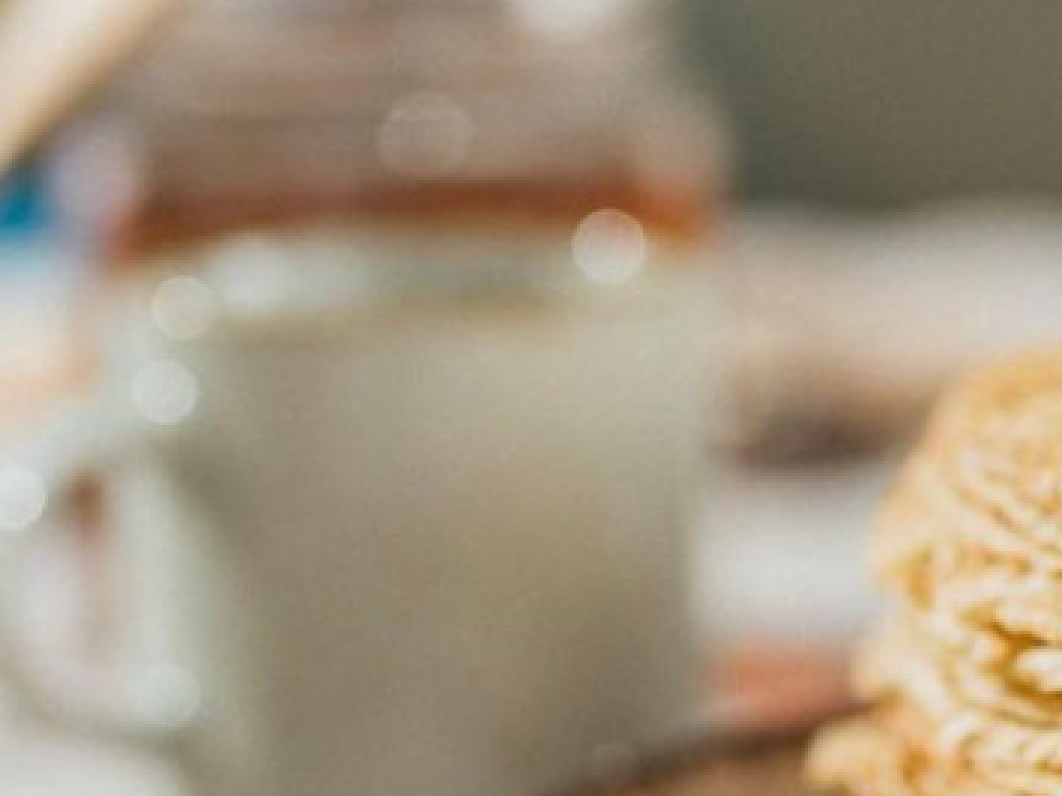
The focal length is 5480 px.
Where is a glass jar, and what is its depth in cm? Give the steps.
Position in the image: (417, 73)
Endpoints: (70, 139), (674, 31)
Size in pixels = √((674 − 70)² + (139 − 31)²) = 614 px
Real size ≈ 10.0 cm
Distance = focal length × real size / size in pixels = 5480 × 10.0 / 614 = 89.3 cm
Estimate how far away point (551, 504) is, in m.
0.73
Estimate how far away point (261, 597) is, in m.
0.72
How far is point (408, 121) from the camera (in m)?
0.85
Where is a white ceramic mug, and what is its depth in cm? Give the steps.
Position in the image: (372, 540)
Endpoints: (121, 737), (701, 264)
Size in pixels = √((701 − 121)² + (737 − 264)²) = 748 px
Real size ≈ 9.9 cm
Distance = focal length × real size / size in pixels = 5480 × 9.9 / 748 = 72.5 cm
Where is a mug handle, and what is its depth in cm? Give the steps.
Position in the image: (1, 567)
Endpoints: (49, 420), (79, 731)
Size in pixels = √((79 − 49)² + (731 − 420)²) = 312 px
Real size ≈ 4.0 cm
Distance = focal length × real size / size in pixels = 5480 × 4.0 / 312 = 70.3 cm
